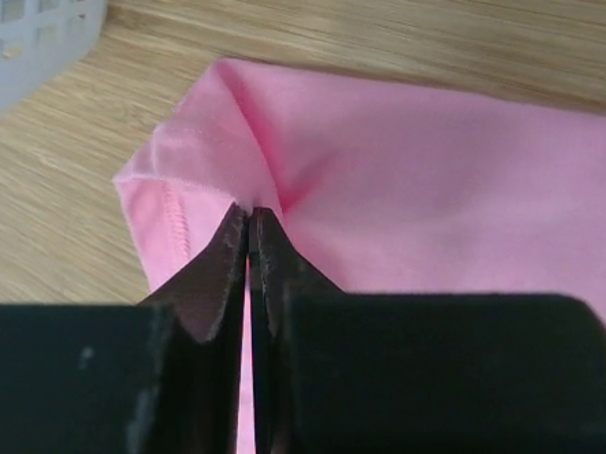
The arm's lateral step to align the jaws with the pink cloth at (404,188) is 1.6 inches to the right.
